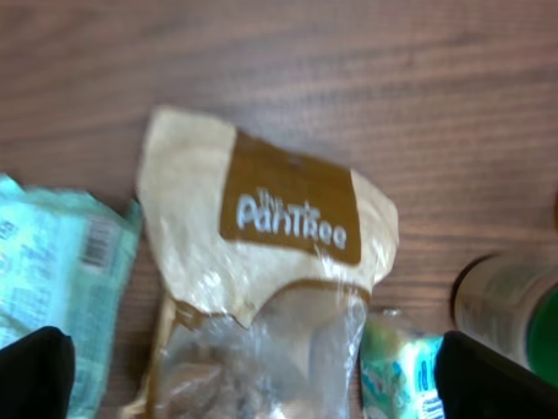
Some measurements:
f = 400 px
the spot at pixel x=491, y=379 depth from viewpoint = 77mm
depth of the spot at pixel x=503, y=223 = 270mm
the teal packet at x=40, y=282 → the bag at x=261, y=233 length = 117mm
